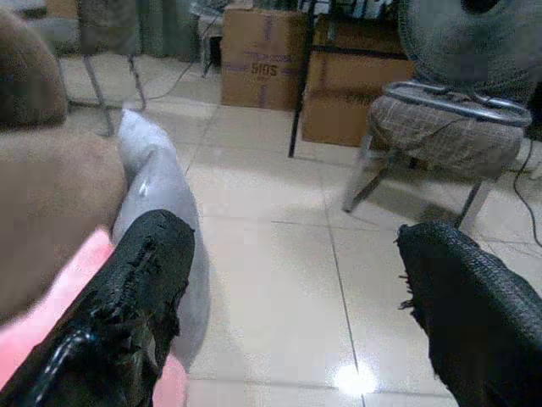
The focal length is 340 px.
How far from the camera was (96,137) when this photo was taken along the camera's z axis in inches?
30.74

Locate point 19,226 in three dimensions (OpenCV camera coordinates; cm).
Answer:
(-35.2, 3.4, 48.6)

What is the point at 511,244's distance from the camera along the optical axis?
1.156m

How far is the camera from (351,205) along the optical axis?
3.990ft

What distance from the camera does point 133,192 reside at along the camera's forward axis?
585 mm

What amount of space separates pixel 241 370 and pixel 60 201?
49.0cm

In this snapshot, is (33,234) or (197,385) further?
(197,385)

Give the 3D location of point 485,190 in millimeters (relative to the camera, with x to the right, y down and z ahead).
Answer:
(584, -32, 918)

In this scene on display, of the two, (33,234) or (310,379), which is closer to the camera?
(33,234)

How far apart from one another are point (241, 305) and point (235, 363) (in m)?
0.151

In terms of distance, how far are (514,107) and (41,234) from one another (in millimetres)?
1238

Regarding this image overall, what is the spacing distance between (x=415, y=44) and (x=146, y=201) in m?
0.936

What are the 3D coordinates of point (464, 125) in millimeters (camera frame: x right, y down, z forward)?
(518, -204, 902)

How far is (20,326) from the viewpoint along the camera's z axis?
397mm

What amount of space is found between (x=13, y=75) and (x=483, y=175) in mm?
1122

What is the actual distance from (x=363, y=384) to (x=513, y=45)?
92.1 centimetres

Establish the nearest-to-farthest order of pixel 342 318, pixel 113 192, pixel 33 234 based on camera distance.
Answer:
pixel 33 234
pixel 113 192
pixel 342 318

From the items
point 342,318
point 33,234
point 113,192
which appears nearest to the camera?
point 33,234

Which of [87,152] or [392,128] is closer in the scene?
[87,152]

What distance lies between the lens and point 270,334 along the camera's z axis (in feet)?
2.663

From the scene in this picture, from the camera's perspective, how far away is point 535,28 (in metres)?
0.859

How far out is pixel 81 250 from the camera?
501mm

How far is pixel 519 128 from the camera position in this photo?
883mm
